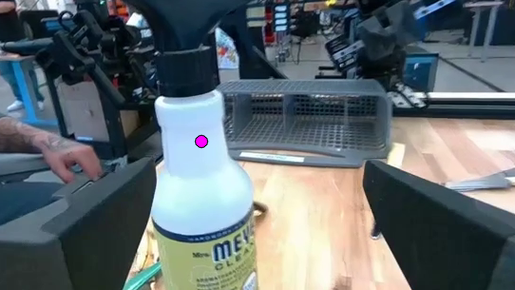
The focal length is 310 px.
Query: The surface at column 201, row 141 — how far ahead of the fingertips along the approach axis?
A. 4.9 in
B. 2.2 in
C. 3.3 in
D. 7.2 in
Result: B. 2.2 in
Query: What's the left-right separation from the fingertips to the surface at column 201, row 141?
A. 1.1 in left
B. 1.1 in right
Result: A. 1.1 in left
